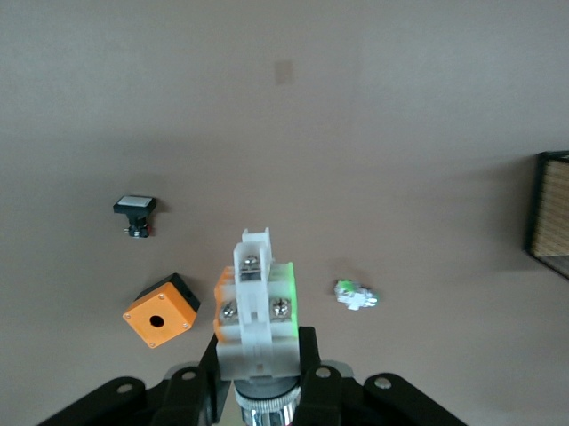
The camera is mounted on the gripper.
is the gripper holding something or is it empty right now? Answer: It's holding a mostly white part with metal screws.
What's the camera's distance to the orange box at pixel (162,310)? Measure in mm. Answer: 503 mm, roughly.
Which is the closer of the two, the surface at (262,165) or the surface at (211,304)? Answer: Should be the surface at (262,165).
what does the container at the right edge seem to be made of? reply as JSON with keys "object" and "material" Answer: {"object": "container at right edge", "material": "mesh with a dark frame"}
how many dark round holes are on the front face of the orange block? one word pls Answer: One
